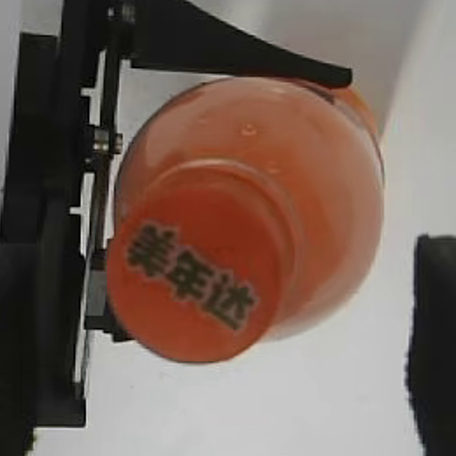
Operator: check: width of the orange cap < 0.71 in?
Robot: no
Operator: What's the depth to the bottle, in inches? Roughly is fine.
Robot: In this image, the depth of the bottle is roughly 6 in.
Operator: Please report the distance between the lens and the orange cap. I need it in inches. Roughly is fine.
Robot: In camera coordinates, the orange cap has a depth of 6 in.
